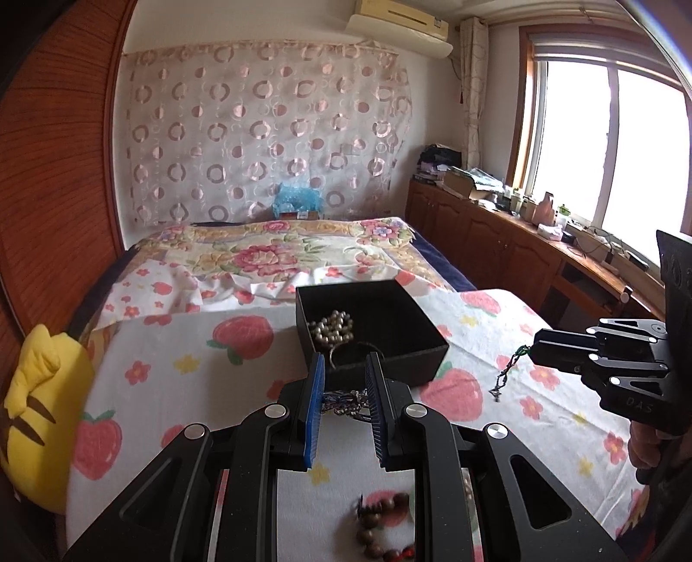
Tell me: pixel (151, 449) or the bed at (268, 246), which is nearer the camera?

Pretty sure it's pixel (151, 449).

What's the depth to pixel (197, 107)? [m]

Depth: 1.317 meters.

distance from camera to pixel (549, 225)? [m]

Roughly 1.212 meters from the viewpoint.

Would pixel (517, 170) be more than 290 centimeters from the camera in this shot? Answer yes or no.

No

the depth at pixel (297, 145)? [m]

1.750 meters, roughly.

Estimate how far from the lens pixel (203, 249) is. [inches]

Roughly 42.1 inches from the viewpoint.

